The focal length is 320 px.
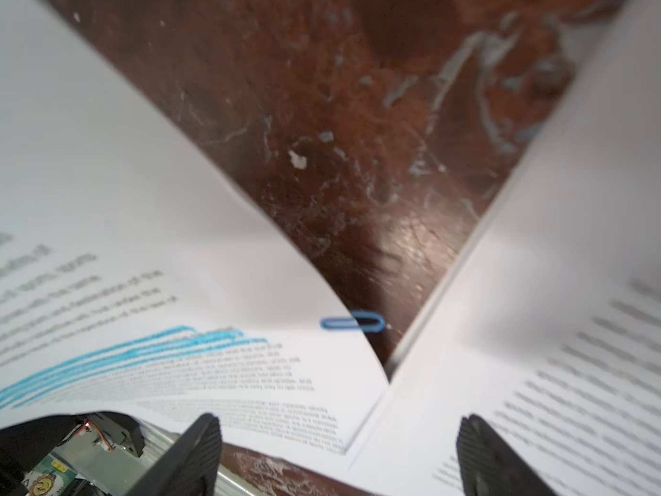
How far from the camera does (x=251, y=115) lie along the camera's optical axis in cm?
9.9

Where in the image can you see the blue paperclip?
[352, 324]

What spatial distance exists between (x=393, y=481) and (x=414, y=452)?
35mm

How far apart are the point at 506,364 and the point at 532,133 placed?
0.070 metres

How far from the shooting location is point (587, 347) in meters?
0.091

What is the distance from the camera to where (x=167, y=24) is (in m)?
0.095

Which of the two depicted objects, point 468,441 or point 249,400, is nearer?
point 468,441

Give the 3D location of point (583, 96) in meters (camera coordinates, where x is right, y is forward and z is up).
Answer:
(0.052, 0.065, 0.029)

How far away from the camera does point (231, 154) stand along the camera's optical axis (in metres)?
0.110

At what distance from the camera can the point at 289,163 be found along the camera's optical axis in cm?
10.2

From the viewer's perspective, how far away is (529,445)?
0.120 m

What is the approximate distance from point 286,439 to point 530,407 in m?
0.144

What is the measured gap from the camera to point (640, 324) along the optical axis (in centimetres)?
8.2

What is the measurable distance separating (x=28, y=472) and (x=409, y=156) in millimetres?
458

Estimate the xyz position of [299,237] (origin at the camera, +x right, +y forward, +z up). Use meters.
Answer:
(-0.011, 0.116, 0.004)

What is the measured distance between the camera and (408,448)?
15.3cm

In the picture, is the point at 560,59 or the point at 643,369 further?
the point at 643,369
